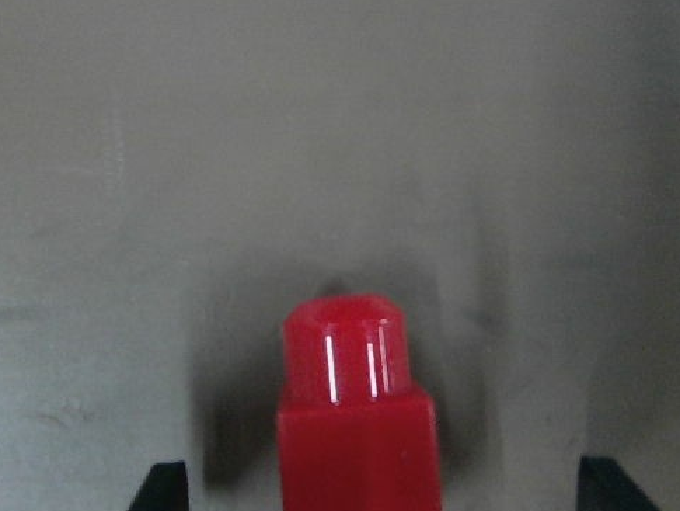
Input: What's the depth to the spot at [358, 142] in mm?
Output: The depth is 159 millimeters.
Input: Depth of the spot at [387, 209] from the viewer in mm?
Output: I'd say 161 millimeters.
Input: Given 300 millimeters, is the spot at [431, 104] nearer the camera than that? Reply YES or NO.
Output: YES
Input: What's the length of the vector from the spot at [271, 405] to the spot at [7, 143] in mm?
Output: ~89 millimeters
Input: What's the length of the vector from the spot at [575, 451] to the spot at [358, 142] in mm?
Output: Around 95 millimeters, point to point.
